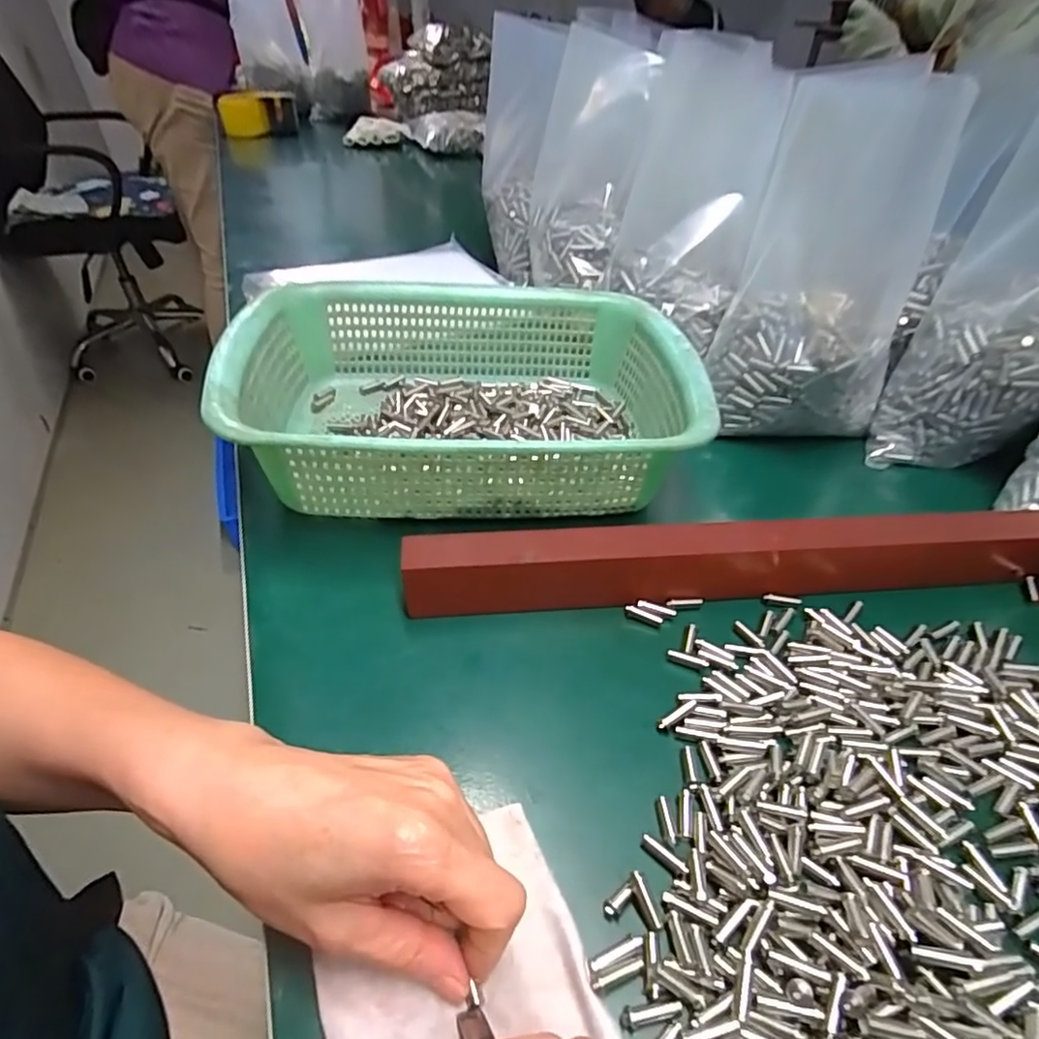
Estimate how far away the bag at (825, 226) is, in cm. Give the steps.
Edge pixels: (893, 62), (773, 437)
Actual size ≈ 28.6 cm
Size in pixels = √((893 - 773)² + (437 - 62)²) = 394 px
Focal length ≈ 600 px
Distance from the camera = focal length · actual size / size in pixels = 600 · 28.6 / 394 = 43.6 cm
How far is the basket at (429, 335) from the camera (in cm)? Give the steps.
Edge pixels: (201, 400), (715, 400)
Actual size ≈ 35.7 cm
Size in pixels = 715 - 201 = 514 px
Distance from the camera = focal length · actual size / size in pixels = 600 · 35.7 / 514 = 41.7 cm
